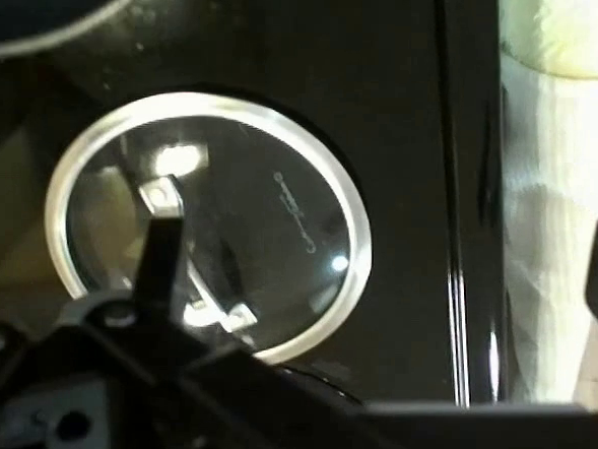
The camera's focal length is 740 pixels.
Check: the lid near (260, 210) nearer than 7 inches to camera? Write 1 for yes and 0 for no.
0
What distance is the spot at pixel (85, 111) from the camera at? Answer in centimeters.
37.5 centimeters
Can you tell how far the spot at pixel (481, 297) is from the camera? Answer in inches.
16.3 inches
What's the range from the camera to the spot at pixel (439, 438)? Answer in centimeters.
9.4 centimeters
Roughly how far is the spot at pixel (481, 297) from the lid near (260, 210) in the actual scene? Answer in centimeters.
13.0 centimeters
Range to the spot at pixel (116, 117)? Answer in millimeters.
369 millimeters
